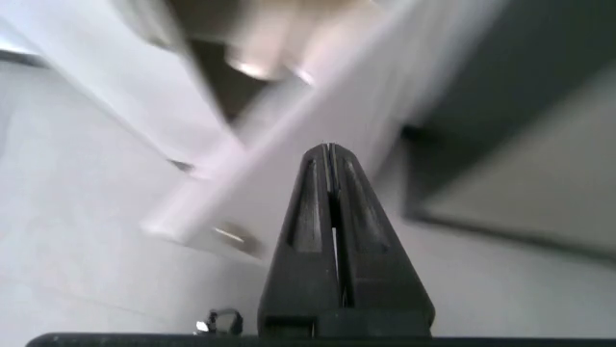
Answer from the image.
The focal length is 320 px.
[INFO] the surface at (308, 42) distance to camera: 0.44 m
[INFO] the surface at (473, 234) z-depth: 1.03 m
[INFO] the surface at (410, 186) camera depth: 0.99 m
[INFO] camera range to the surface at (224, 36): 0.46 m
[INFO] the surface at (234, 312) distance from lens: 0.95 m
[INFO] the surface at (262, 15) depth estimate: 0.46 m
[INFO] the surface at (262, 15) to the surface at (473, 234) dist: 0.94 m
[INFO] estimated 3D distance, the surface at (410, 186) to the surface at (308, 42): 0.68 m
